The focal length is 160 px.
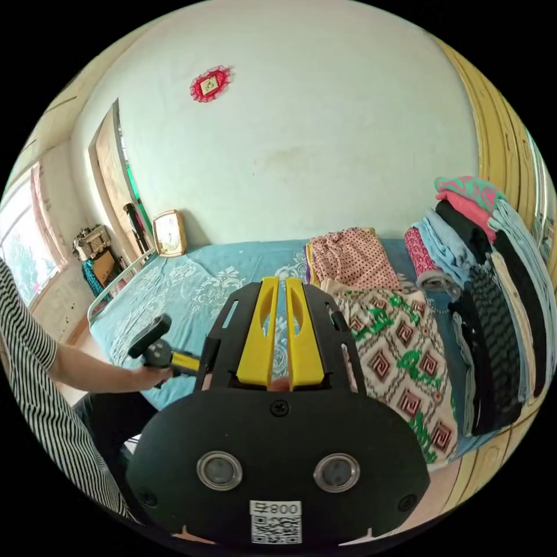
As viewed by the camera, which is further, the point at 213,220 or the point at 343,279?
the point at 213,220

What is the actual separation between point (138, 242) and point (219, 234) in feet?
3.06

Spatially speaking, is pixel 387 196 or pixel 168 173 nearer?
pixel 387 196

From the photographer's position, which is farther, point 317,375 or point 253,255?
point 253,255

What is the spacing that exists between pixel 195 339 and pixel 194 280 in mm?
424

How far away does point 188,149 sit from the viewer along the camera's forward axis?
0.73 meters

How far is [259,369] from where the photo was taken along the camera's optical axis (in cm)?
6.2

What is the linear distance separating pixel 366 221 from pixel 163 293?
1.26m

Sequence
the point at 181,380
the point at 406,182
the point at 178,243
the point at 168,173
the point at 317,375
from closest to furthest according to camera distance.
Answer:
the point at 317,375
the point at 181,380
the point at 406,182
the point at 168,173
the point at 178,243

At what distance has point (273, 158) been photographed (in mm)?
718

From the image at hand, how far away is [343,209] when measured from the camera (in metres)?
0.81

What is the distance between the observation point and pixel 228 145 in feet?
2.30

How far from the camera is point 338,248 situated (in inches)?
28.32

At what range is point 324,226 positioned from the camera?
3.018ft

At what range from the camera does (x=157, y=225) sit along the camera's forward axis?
1135mm

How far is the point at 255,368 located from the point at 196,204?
1274mm

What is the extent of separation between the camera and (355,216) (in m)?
0.83

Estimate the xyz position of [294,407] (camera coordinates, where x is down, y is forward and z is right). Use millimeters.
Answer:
(41, 45, 5)

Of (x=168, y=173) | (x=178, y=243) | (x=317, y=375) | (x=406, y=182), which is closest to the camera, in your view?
(x=317, y=375)

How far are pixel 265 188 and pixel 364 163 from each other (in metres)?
0.56

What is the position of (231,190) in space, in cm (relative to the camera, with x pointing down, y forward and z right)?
(-58.8, 89.0, -30.7)

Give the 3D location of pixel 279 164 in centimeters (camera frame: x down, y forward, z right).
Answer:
(-64.2, 73.5, -0.3)

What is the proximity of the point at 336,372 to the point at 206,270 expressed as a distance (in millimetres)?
996
